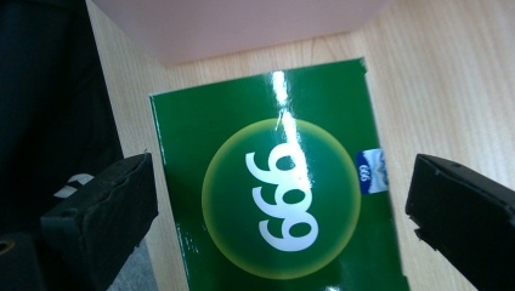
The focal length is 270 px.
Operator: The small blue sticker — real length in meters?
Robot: About 0.014 meters
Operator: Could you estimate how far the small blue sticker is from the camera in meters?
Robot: About 0.092 meters
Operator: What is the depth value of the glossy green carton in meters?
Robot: About 0.090 meters
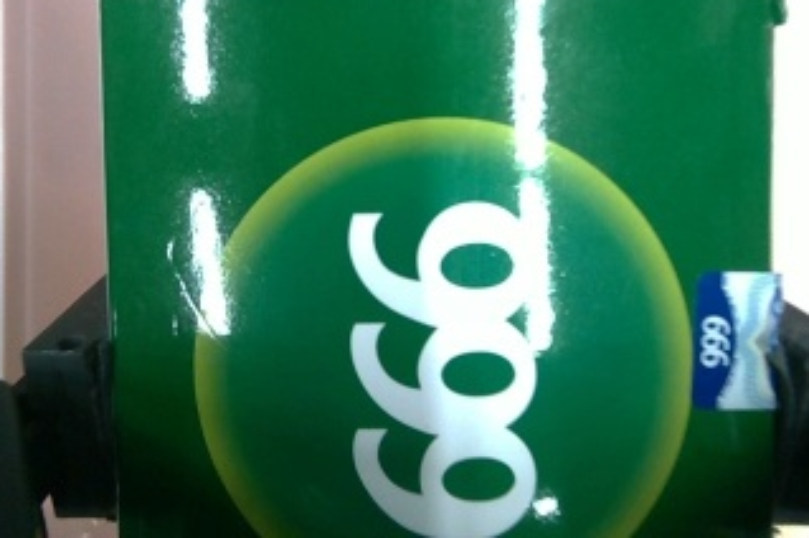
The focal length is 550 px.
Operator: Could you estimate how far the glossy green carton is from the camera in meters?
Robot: About 0.063 meters
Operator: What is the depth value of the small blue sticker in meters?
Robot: About 0.065 meters
